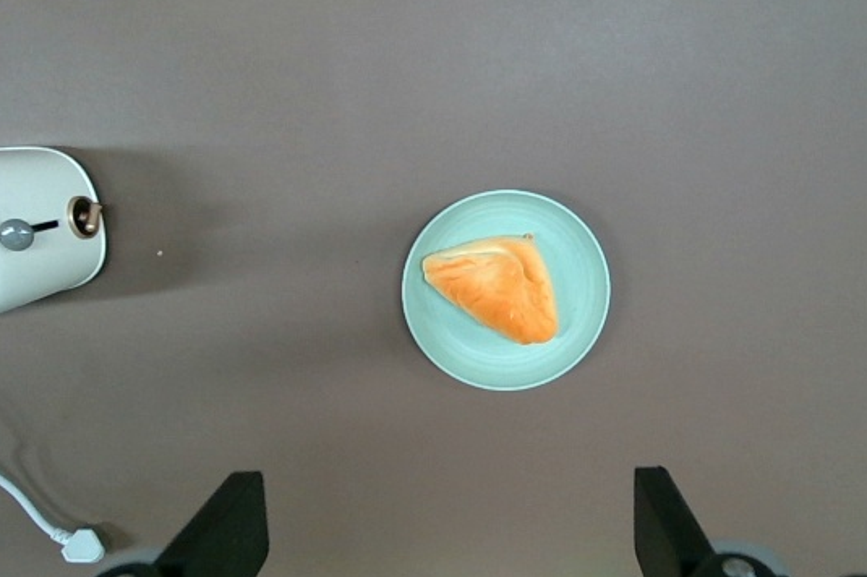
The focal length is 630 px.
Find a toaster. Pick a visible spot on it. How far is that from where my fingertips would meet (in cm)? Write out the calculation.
Where the fingertips would meet: pixel (455, 463), depth: about 15.5 cm
Toaster: pixel (33, 209), depth: about 50.6 cm
Forward = object depth - fingertip depth = 50.6 - 15.5 = 35.1 cm
Right of the fingertips: about -36.8 cm
Down from the fingertips: about -8.5 cm
Distance = sqrt(forward^2 + right^2 + down^2) = sqrt(35.1^2 + (-36.8)^2 + (-8.5)^2) = 51.6 cm
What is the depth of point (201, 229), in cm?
61.0
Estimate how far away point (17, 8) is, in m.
0.569
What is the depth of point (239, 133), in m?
0.593
